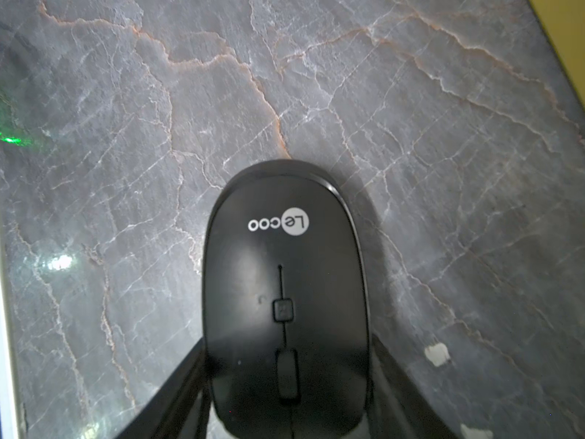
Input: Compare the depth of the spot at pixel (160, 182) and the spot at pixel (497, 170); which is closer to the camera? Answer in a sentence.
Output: The spot at pixel (160, 182) and the spot at pixel (497, 170) differ in depth, and the closer of them is the spot at pixel (497, 170).
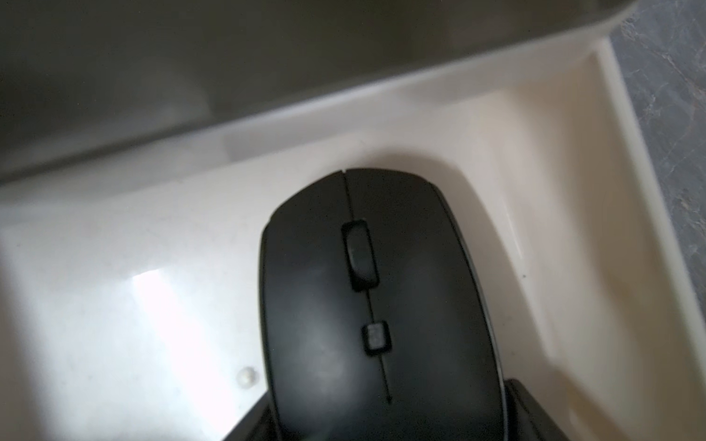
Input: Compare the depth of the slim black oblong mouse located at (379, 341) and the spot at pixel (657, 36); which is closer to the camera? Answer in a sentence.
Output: The slim black oblong mouse located at (379, 341) and the spot at pixel (657, 36) differ in depth, and the closer of them is the slim black oblong mouse located at (379, 341).
